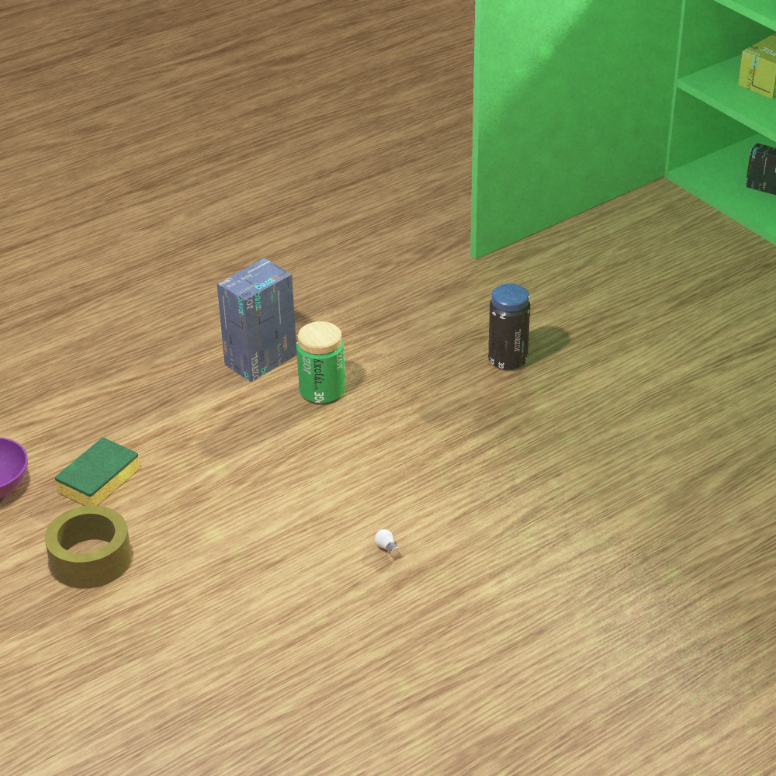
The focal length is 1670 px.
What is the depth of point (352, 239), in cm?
282.2
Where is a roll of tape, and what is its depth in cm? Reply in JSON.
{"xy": [92, 562], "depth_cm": 216.2}
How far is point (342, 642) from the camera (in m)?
2.108
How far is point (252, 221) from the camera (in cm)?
287.0
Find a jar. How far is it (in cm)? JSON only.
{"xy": [509, 327], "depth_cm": 247.9}
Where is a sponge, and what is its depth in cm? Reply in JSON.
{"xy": [97, 472], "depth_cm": 232.2}
